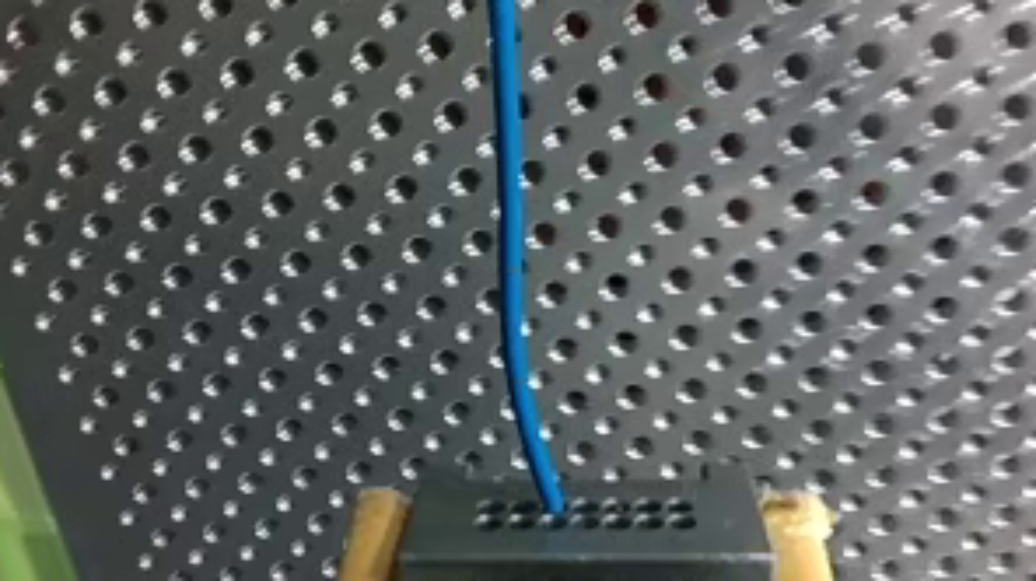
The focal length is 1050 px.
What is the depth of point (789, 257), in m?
0.325
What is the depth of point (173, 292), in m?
0.344
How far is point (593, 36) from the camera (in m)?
0.298
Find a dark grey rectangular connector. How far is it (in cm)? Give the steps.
Pixel: (628, 572)
Endpoints: (400, 563), (770, 554)
Span in the image = sqrt((770 - 400)^2 + (563 - 554)^2) = 370 px
Real span ≈ 3.9 cm
Depth = focal length * real span / span in the image = 1050 * 3.9 / 370 = 11.1 cm
